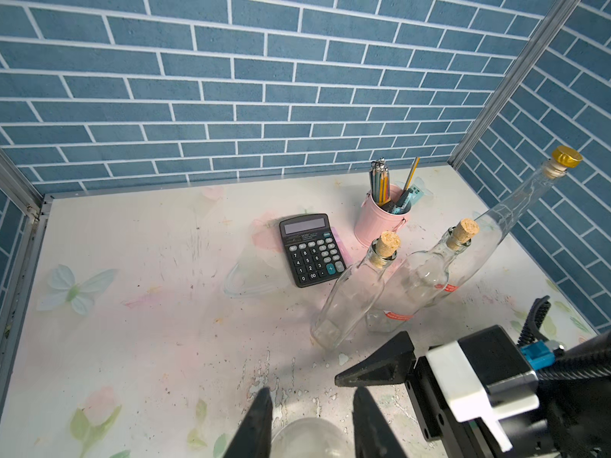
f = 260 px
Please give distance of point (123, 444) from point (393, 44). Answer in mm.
Approx. 810 mm
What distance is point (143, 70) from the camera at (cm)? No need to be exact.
Approx. 47 cm
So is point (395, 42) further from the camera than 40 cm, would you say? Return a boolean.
True
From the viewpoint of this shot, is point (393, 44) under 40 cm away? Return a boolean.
False
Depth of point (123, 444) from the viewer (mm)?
Approx. 340 mm
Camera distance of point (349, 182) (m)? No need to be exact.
Approx. 0.75 m
